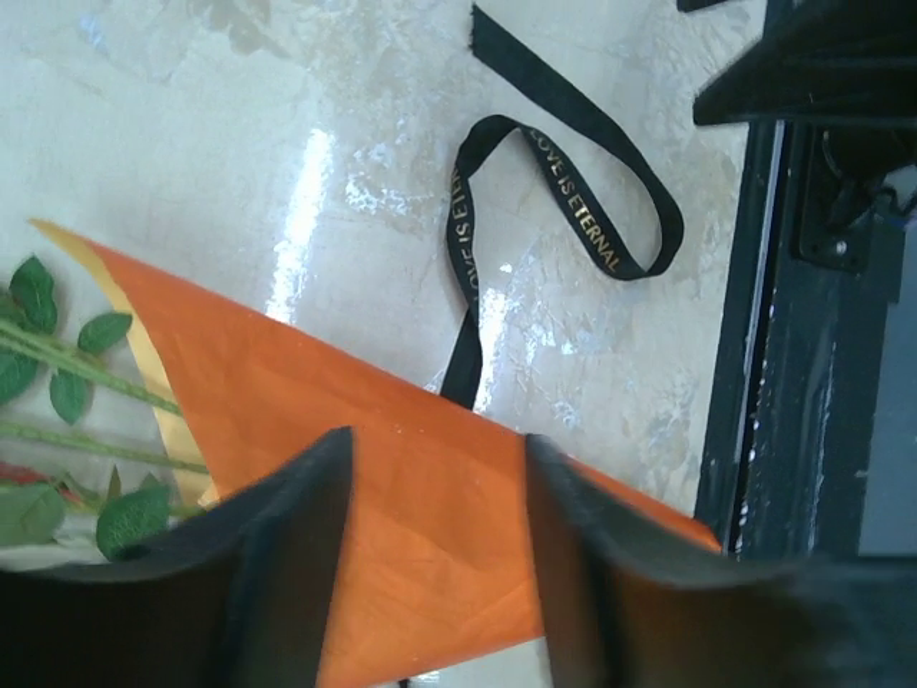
How far left or right should I steer the arm to line up with the black ribbon?
A. left 29 mm
B. right 29 mm
B. right 29 mm

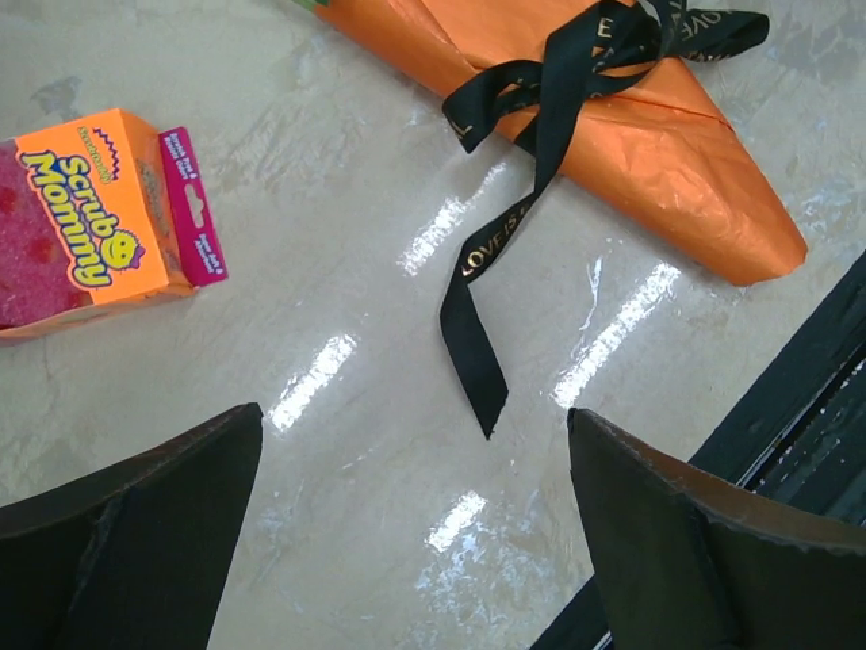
How far left or right should I steer the arm to line up with the black ribbon?
A. left 102 mm
B. right 102 mm
B. right 102 mm

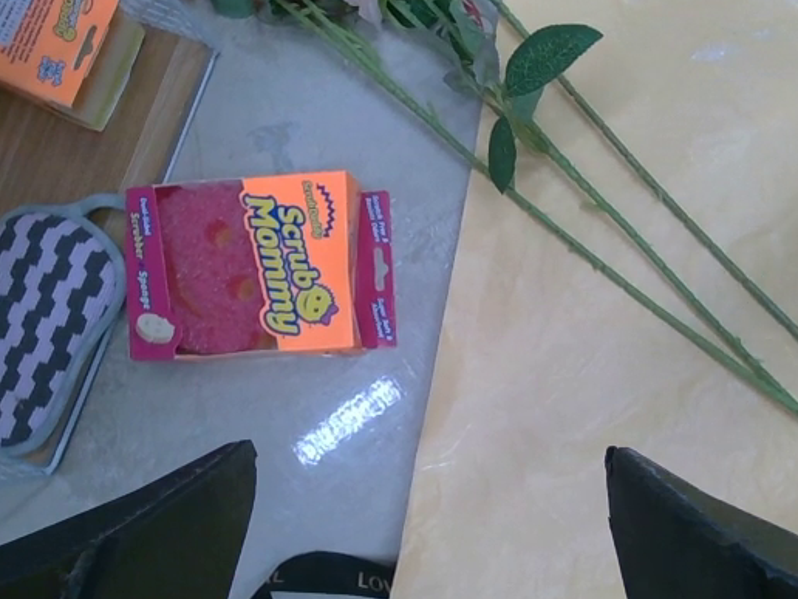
How far left or right should I steer the arm to line up with the black ribbon?
A. left 69 mm
B. right 69 mm
A. left 69 mm

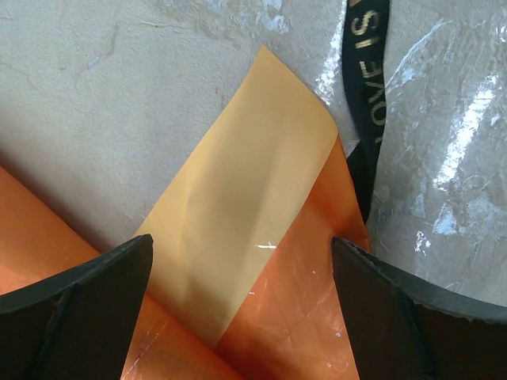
How far left or right should I steer the arm to line up with the black ribbon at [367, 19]?
A. right 54 mm
B. left 54 mm
A. right 54 mm

